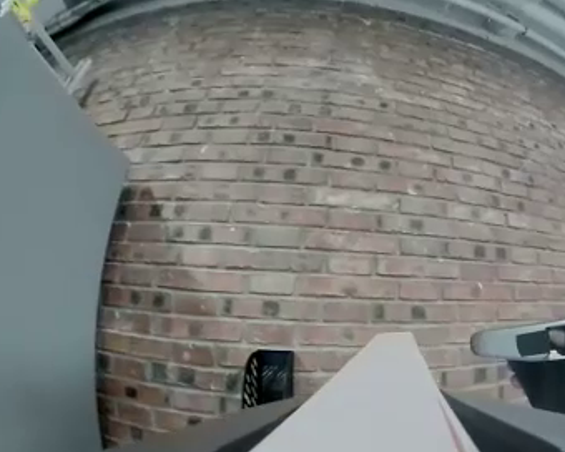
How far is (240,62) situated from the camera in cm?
89.5

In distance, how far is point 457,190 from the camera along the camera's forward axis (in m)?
0.620

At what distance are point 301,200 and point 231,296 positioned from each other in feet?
0.967

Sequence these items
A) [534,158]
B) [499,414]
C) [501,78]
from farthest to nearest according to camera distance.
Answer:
[501,78] > [534,158] > [499,414]

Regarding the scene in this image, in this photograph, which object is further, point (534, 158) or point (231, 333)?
point (534, 158)

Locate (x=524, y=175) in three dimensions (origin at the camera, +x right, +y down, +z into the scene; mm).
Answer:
(804, -224, 610)

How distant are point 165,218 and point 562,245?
4.111ft

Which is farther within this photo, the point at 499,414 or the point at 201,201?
the point at 201,201

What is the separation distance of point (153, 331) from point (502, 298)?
3.075 feet

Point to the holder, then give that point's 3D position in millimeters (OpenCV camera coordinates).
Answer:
(268,378), at (-51, 338, 522)

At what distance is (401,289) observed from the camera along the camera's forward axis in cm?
54.8

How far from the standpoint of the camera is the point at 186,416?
1.727 ft

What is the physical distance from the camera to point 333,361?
0.517 metres

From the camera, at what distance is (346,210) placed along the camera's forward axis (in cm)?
64.1

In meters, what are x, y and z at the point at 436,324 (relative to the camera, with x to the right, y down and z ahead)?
(0.368, 0.242, 0.502)

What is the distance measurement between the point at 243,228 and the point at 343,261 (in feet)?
0.864

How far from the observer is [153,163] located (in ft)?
2.558

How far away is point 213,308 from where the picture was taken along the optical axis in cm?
60.5
